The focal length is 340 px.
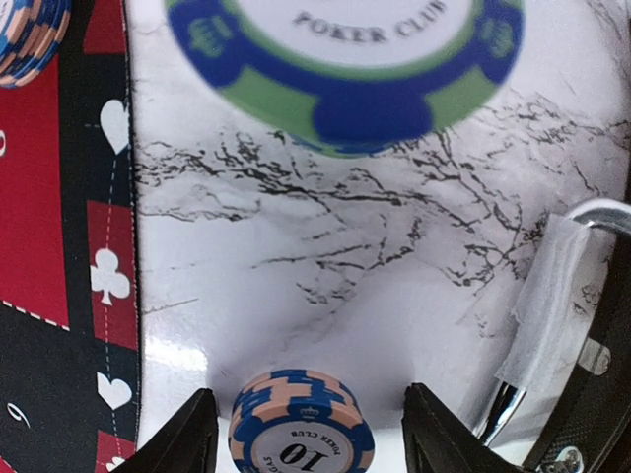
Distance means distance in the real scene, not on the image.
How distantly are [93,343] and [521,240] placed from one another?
0.135 metres

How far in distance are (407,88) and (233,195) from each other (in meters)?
0.053

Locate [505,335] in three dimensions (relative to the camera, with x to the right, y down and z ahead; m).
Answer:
(0.062, 0.032, 0.092)

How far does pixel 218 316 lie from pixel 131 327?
27 mm

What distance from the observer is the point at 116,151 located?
80 millimetres

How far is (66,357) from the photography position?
0.090 m

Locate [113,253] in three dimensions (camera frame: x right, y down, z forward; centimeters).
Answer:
(-5.4, 0.5, 8.4)

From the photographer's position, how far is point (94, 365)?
90 millimetres

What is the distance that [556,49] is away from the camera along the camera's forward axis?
3.04 inches

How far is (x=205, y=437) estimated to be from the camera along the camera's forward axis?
0.080 metres

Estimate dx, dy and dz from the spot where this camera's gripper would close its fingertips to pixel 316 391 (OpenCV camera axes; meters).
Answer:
(0.001, -0.011, -0.011)

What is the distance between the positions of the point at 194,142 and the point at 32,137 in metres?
0.057

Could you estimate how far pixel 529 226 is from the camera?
86mm

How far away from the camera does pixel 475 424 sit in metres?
0.097

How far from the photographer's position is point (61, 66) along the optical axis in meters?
0.075

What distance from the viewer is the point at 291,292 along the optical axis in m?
0.089

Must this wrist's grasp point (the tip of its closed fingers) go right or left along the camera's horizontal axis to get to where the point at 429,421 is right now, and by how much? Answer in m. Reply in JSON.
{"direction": "right", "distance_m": 0.029}

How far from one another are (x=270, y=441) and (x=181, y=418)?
0.079 feet

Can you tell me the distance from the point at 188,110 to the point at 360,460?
106mm

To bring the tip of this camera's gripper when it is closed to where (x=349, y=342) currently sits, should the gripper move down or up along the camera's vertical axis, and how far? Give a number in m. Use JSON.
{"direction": "up", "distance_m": 0.022}

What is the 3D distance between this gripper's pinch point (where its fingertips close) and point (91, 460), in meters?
0.099

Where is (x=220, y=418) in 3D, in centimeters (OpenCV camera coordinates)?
(-2.8, 5.9, 9.5)
